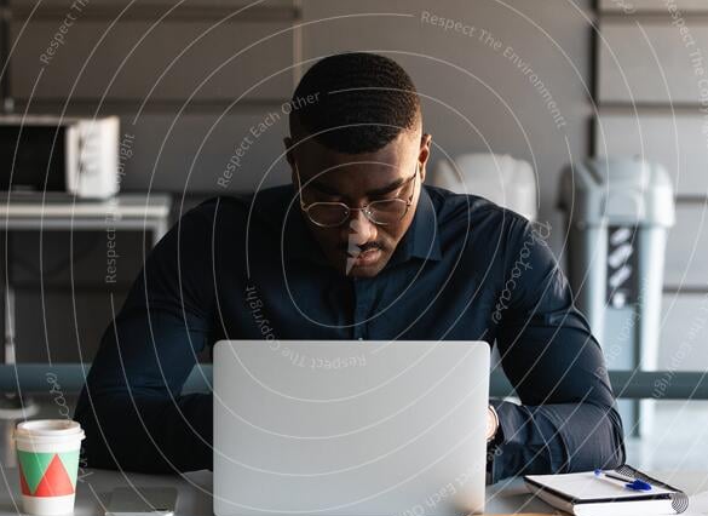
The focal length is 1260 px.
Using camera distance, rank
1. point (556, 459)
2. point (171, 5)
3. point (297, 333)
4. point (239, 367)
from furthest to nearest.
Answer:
1. point (171, 5)
2. point (297, 333)
3. point (556, 459)
4. point (239, 367)

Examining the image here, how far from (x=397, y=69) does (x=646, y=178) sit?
9.19 feet

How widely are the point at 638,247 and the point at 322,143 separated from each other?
296 centimetres

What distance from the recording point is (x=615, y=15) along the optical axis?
5048 millimetres

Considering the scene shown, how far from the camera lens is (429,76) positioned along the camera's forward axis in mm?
5036

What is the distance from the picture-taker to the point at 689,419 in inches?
191

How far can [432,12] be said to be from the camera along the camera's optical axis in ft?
16.4

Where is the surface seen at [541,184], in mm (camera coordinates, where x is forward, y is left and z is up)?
(5134, -767, 299)

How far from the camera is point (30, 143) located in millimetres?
4689

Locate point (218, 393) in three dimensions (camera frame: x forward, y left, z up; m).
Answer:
(1.39, 0.15, -0.15)

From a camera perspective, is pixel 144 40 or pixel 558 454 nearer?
pixel 558 454

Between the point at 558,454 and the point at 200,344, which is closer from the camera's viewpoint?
the point at 558,454

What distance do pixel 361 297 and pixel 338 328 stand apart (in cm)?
6

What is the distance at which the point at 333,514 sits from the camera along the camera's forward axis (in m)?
1.44

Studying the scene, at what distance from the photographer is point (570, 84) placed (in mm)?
5116

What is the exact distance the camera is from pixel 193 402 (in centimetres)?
173

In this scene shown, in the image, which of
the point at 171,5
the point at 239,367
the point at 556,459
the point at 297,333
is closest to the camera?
the point at 239,367

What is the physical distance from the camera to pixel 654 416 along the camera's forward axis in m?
4.84

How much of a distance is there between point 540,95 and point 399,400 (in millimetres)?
3890

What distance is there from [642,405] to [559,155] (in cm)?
110

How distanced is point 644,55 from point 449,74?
0.79m

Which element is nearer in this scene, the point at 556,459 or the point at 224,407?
the point at 224,407

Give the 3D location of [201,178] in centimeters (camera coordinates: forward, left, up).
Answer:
(510, 62, 32)
